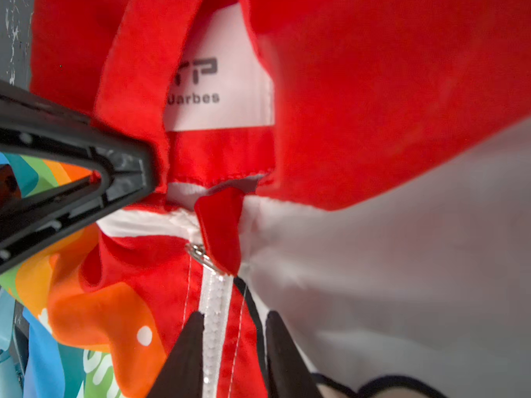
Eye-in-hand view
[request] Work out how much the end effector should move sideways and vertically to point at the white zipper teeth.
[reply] Left: 0.9 cm, up: 0.7 cm
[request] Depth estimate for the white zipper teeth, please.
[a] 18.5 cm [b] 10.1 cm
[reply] [b] 10.1 cm
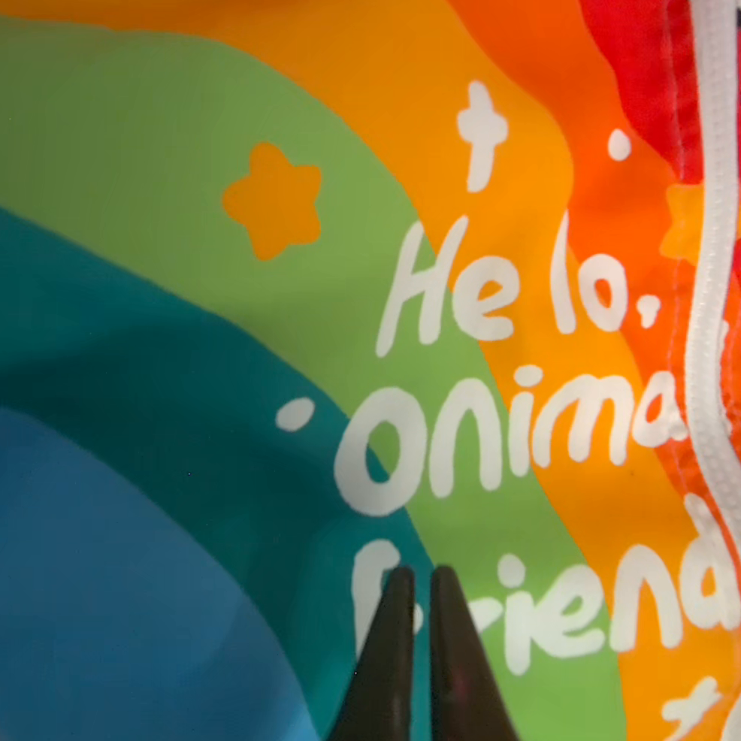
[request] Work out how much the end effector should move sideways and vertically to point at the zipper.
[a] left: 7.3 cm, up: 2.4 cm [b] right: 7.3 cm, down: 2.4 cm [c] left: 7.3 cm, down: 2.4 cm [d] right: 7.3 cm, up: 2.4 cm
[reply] [d] right: 7.3 cm, up: 2.4 cm
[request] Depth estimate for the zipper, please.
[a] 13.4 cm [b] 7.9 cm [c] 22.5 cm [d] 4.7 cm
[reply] [a] 13.4 cm
